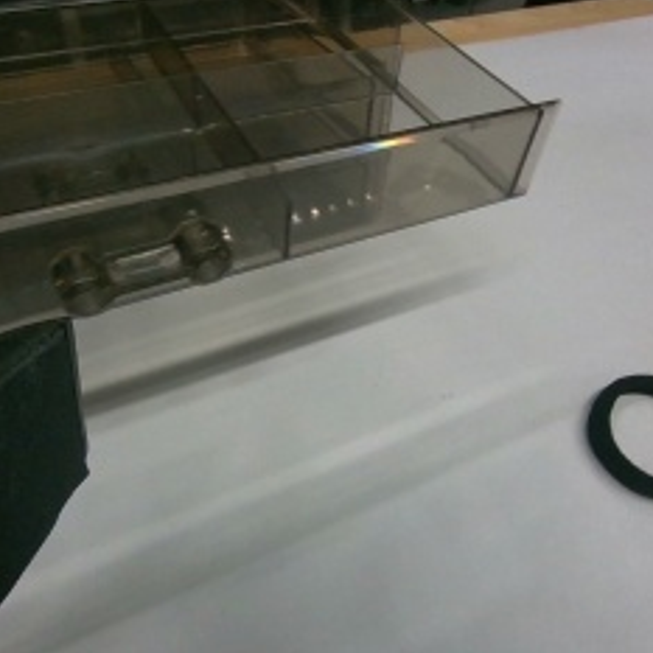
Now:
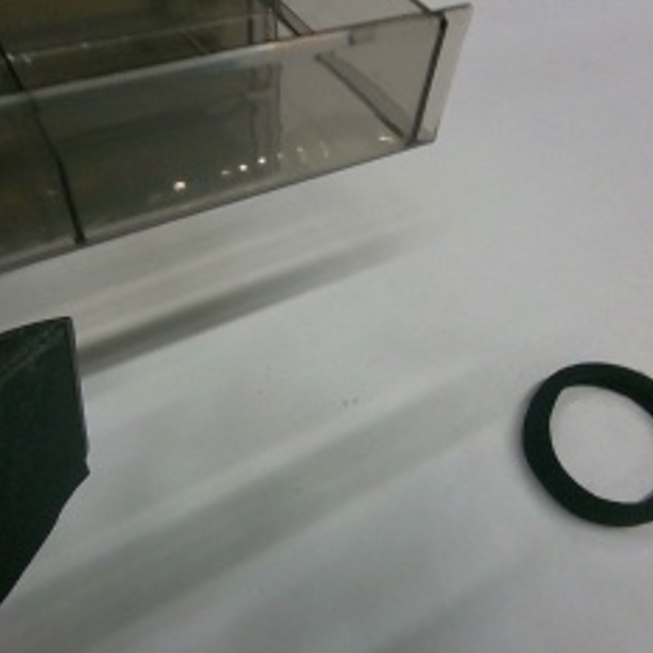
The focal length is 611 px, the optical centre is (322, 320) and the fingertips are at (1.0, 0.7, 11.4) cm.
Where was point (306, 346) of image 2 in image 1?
[409, 352]
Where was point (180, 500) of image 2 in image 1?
[296, 470]
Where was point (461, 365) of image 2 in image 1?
[534, 373]
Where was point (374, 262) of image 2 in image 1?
[461, 289]
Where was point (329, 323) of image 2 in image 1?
[426, 336]
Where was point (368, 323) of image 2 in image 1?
[458, 337]
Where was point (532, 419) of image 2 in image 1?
[595, 417]
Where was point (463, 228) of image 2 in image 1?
[534, 265]
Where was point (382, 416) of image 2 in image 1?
[472, 408]
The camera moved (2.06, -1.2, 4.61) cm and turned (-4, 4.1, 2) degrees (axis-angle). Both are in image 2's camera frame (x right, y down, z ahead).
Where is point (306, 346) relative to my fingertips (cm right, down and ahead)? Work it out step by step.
Match in image 1: (409, 352)
Lens distortion: small
Corrected for the turn = (409, 352) rotated by (4, -4.1, -2) degrees = (365, 307)
Parallax in x = 365 - 306 = 59 px
Pixels from centre = 365 - 322 = 43 px
Depth = (focal length * move right - pixels from centre * move ahead) / parallax = (611 * 2.06 - 43 * 4.61) / 59 = (1258.66 - 198.23) / 59 = 1060.43 / 59 = 18.0 cm
Right of the camera = (x - centre x) * depth / focal length = (306 - 322) * 18.0 / 611 = -0.5 cm
Down from the camera = (y - centre y) * depth / focal length = (346 - 320) * 18.0 / 611 = 0.8 cm
From the fingertips = (right, down, depth) - fingertips = (-0.5, 0.8, 18.0) - (1.0, 0.7, 11.4) = (-1.5, 0.1, 6.6) cm
Between the fingers? no
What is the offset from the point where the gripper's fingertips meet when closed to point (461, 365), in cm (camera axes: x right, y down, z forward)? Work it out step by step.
Match in image 1: (534, 373)
Lens distortion: small
Corrected for the turn = (534, 373) rotated by (4, -4.1, -2) degrees = (486, 323)
Parallax in y = 323 - 365 = -42 px
Pixels from centre = 323 - 320 = 3 px
Depth = (focal length * move down - pixels from centre * move ahead) / parallax = (611 * (-1.2) - 3 * 4.61) / (-42) = (-733.2 - 13.83) / (-42) = -747.03 / (-42) = 17.8 cm
Right of the camera = (x - centre x) * depth / focal length = (461 - 322) * 17.8 / 611 = 4.0 cm
Down from the camera = (y - centre y) * depth / focal length = (365 - 320) * 17.8 / 611 = 1.3 cm
From the fingertips = (right, down, depth) - fingertips = (4.0, 1.3, 17.8) - (1.0, 0.7, 11.4) = (3.0, 0.6, 6.4) cm
Between the fingers? no
